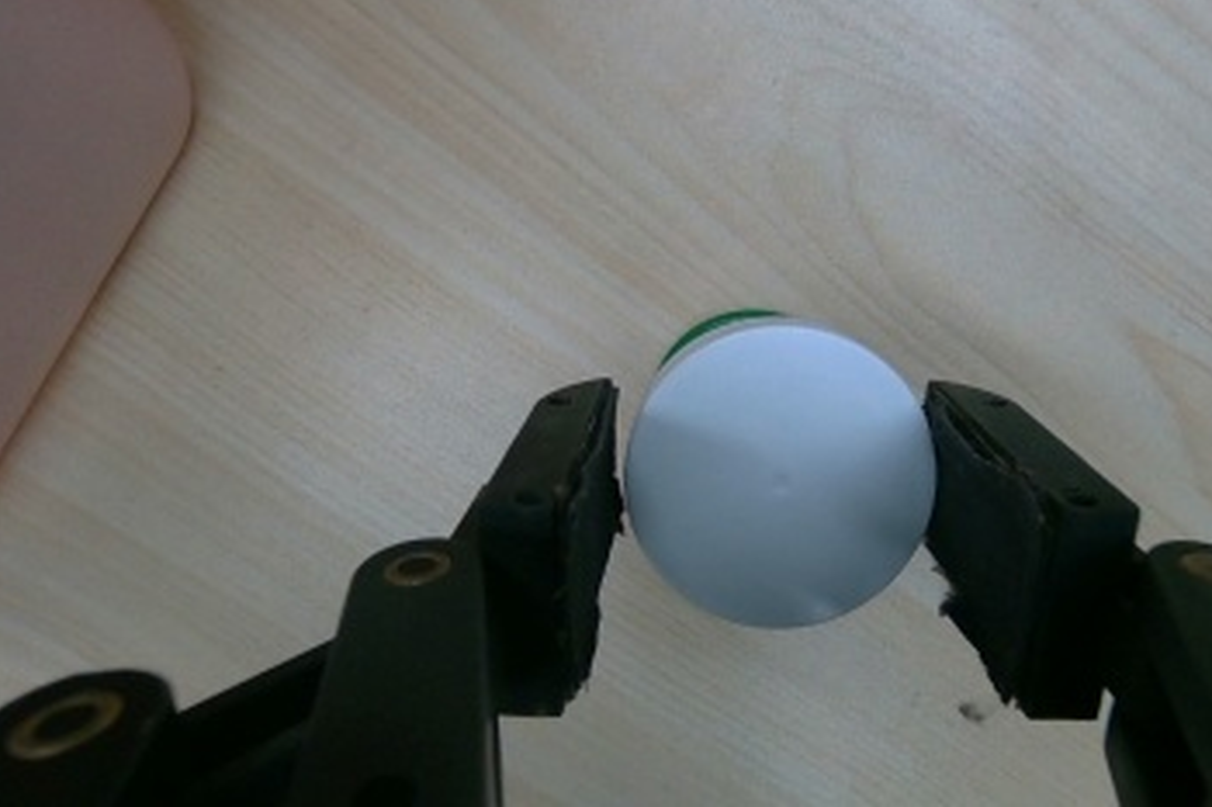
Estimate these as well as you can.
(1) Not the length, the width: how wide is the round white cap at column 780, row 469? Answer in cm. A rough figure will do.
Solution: 4 cm
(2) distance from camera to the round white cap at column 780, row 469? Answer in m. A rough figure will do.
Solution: 0.09 m
